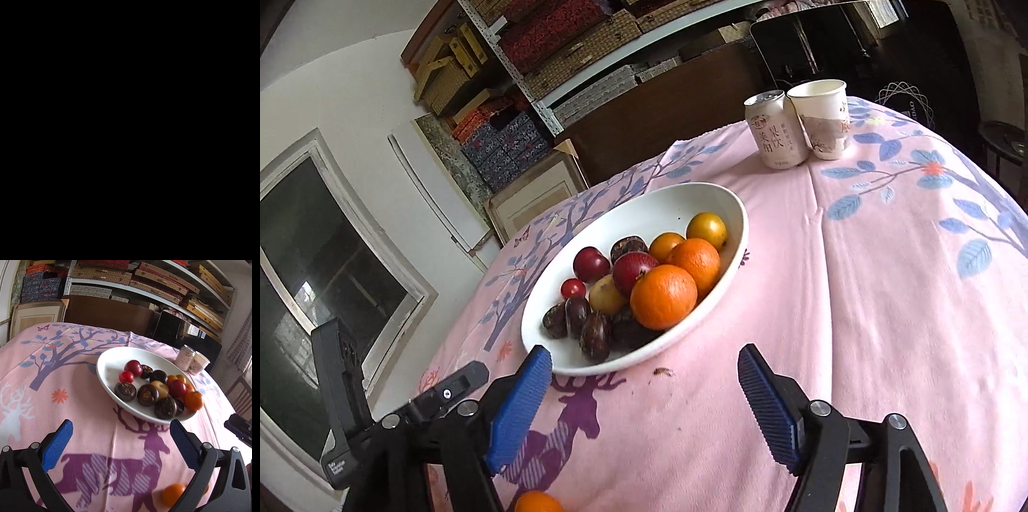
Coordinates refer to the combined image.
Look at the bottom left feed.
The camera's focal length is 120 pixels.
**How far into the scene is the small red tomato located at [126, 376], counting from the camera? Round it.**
Maybe 23 centimeters.

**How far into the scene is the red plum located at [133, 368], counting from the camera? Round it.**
Maybe 25 centimeters.

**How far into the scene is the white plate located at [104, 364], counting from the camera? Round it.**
Maybe 25 centimeters.

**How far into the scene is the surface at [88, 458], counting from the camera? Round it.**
Maybe 13 centimeters.

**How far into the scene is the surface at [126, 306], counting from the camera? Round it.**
Maybe 92 centimeters.

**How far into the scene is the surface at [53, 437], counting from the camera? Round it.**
Maybe 7 centimeters.

